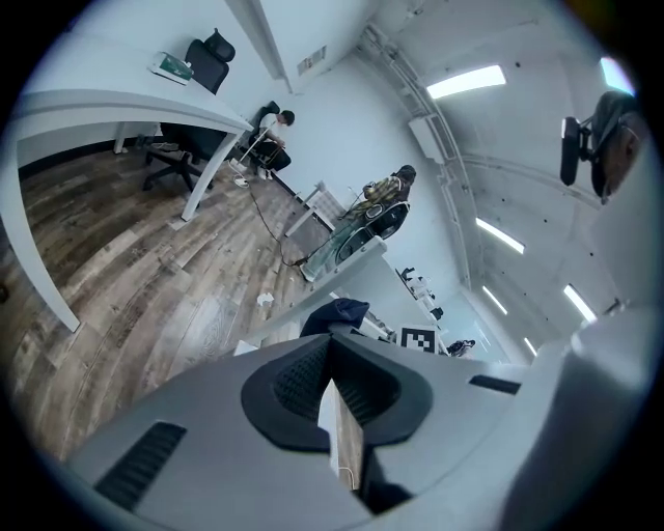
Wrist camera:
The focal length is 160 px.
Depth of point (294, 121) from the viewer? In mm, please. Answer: 2095 millimetres.
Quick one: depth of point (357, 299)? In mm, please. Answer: 310 millimetres.
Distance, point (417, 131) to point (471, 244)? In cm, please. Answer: 339.1 centimetres.
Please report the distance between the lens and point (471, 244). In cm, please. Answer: 359.0 centimetres.
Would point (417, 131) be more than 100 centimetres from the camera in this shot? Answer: Yes.
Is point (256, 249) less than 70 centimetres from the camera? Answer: No.
